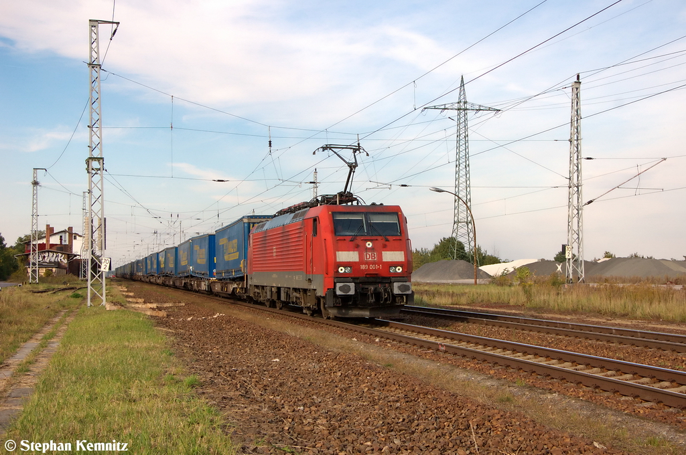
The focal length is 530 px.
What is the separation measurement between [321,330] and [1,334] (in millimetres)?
8355

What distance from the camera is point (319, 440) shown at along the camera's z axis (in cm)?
547

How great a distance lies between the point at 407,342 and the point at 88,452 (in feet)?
27.5

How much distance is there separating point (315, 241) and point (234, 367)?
6.25 meters

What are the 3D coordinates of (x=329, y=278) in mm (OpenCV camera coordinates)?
(-373, 1391, 14398)

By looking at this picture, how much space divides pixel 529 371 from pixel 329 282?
21.8ft

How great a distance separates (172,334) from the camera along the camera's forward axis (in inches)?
560

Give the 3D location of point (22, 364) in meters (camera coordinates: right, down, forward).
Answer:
(-5.87, 2.51, 9.71)

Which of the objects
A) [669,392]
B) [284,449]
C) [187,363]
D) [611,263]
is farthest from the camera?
[611,263]

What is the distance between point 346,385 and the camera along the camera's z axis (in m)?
7.93

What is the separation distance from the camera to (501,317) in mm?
16609

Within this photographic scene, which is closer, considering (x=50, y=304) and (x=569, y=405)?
(x=569, y=405)

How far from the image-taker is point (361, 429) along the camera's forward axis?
5.80 meters

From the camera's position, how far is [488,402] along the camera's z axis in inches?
277

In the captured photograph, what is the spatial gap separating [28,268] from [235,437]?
185ft

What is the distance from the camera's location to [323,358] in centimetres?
1023

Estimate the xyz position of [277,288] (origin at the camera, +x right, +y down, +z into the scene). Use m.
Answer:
(-2.38, 2.24, 19.34)

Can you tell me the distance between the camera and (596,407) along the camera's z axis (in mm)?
6762

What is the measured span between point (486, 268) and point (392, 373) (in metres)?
63.2

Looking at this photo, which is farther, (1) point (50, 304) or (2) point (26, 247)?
(2) point (26, 247)

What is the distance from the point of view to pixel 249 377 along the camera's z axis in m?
8.53

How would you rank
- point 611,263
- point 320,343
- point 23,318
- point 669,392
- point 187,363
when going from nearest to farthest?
point 669,392 < point 187,363 < point 320,343 < point 23,318 < point 611,263

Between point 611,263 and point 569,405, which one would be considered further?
point 611,263
